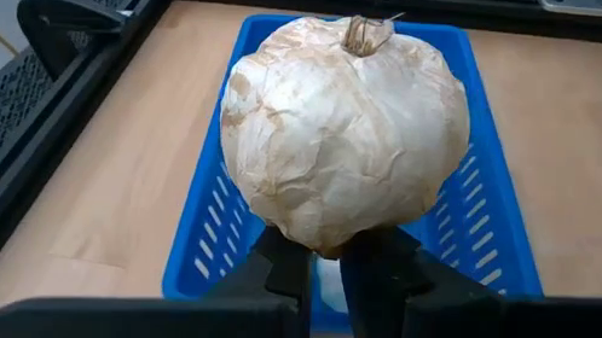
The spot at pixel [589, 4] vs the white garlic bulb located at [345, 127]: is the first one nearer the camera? no
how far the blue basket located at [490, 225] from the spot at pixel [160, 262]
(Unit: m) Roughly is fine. About 0.14 m.
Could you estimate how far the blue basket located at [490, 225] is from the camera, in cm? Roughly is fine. I'd say 14 cm.
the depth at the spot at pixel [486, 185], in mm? I'd say 149 mm.
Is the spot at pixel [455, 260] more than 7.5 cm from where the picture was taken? yes
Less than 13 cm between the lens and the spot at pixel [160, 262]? no
